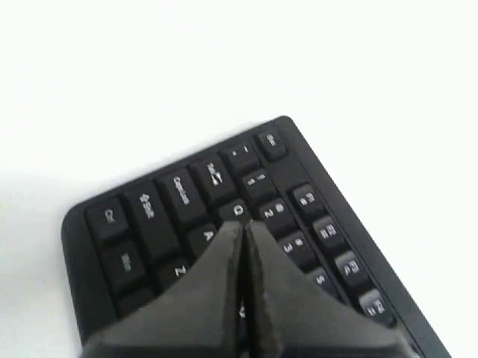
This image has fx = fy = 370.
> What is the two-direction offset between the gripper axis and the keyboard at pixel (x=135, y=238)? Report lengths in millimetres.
left 51, down 24
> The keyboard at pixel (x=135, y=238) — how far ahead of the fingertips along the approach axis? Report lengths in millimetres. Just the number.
57
